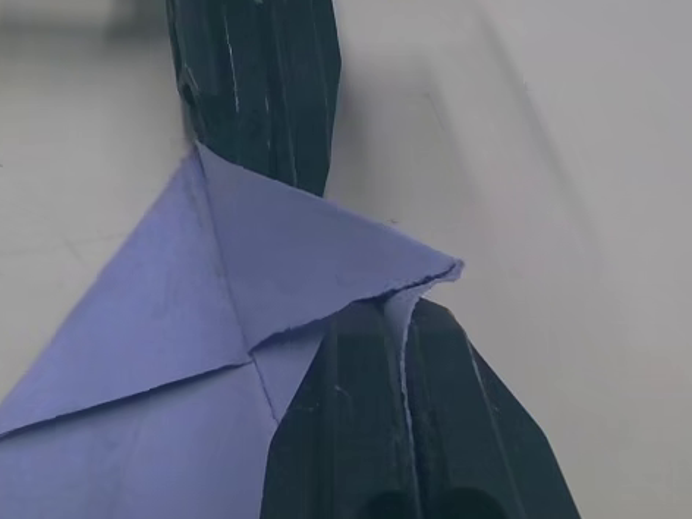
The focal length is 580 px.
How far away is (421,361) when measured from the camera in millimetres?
72

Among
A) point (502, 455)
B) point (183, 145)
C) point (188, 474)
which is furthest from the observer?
point (183, 145)

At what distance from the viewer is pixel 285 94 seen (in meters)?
0.109

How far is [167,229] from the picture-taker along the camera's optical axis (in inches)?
4.66

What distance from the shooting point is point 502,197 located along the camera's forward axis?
156 mm

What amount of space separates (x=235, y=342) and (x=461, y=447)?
57 mm

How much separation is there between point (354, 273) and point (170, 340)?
3.6 centimetres

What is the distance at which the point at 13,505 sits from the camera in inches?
3.44

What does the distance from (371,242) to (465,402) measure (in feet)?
0.160

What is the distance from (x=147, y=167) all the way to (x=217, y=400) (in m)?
0.055

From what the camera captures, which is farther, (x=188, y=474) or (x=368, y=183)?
(x=368, y=183)

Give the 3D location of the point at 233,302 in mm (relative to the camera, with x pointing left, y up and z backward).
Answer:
(22, -8, -111)

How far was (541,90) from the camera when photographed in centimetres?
18.9

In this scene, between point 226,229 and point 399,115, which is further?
point 399,115

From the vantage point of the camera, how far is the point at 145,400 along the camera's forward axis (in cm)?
10.0

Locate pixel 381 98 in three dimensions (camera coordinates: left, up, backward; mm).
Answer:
(-10, 46, -164)

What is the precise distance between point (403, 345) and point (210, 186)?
2.42 inches

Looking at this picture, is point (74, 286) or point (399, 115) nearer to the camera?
point (74, 286)

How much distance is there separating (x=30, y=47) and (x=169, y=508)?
4.37 inches

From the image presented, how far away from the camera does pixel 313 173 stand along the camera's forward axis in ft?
0.355

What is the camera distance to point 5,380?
0.096m

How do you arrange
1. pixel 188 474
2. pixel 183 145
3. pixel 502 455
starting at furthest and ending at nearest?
pixel 183 145 > pixel 188 474 > pixel 502 455

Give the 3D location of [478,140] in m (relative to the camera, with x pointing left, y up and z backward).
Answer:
(-0.038, 0.035, -0.166)
